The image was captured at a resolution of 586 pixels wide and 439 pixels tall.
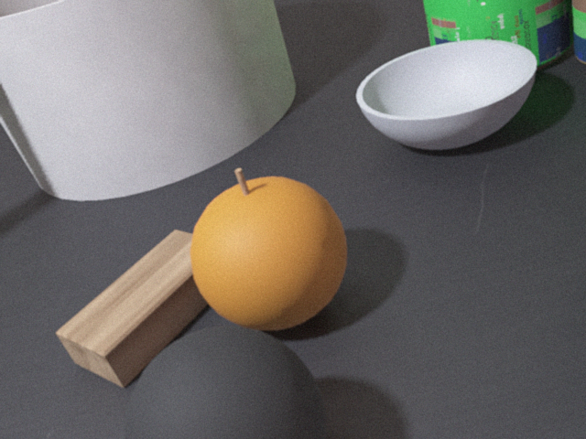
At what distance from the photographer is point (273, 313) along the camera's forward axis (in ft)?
0.76

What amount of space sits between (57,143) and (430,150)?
21.1cm

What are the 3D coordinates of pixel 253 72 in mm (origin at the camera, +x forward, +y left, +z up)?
(392, 24, 88)

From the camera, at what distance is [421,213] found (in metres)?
0.29

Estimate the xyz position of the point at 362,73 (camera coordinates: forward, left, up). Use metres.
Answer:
(0.445, -0.047, 0.099)

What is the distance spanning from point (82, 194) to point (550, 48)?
286 millimetres

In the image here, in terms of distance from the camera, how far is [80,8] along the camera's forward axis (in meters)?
0.33

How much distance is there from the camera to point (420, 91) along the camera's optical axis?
37.0 cm

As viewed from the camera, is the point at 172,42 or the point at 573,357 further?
the point at 172,42

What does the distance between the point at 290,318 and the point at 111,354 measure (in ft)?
0.23

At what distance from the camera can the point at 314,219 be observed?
0.758 ft

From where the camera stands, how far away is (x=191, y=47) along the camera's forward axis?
357mm

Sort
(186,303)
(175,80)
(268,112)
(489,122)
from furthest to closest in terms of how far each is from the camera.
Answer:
(268,112), (175,80), (489,122), (186,303)

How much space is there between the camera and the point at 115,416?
24.2cm

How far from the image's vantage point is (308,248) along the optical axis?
0.23m

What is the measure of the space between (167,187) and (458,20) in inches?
7.53

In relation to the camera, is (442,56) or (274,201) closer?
(274,201)
